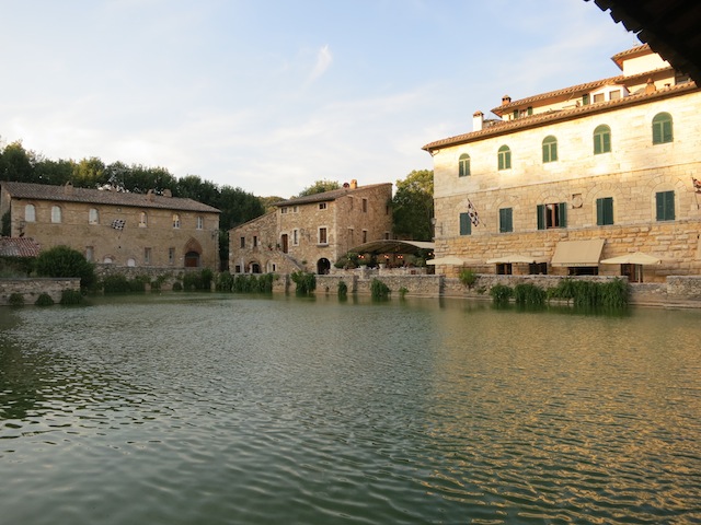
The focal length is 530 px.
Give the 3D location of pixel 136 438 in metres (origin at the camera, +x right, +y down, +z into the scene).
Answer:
(-2.40, 1.97, 5.91)

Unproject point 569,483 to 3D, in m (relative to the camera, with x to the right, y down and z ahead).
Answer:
(1.88, 1.90, 4.52)

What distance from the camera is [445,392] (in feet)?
25.5

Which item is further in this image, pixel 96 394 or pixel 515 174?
pixel 515 174

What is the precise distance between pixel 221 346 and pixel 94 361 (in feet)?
9.53

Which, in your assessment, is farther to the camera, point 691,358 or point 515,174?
point 515,174

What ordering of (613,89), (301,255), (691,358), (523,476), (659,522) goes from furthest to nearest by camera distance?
(301,255) → (613,89) → (691,358) → (523,476) → (659,522)

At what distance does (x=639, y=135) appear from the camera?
25109 millimetres

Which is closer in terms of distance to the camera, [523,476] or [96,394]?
[523,476]

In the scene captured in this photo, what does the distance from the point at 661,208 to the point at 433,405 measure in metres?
22.4

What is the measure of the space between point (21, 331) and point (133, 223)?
3523 centimetres

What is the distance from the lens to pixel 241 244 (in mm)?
49562

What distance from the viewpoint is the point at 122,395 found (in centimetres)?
780

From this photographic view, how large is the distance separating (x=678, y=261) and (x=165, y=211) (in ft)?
138

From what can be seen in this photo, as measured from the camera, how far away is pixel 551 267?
92.9 feet

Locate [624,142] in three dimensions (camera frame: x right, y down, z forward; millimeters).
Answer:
(13325, -5825, 25594)

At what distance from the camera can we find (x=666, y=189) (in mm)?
24328

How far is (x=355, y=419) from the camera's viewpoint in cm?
649

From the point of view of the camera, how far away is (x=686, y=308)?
20.1m

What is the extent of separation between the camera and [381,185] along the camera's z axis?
46375 millimetres

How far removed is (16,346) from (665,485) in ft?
42.9

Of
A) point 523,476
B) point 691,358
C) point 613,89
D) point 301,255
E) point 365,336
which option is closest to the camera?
point 523,476

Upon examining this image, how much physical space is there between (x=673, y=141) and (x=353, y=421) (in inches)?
952
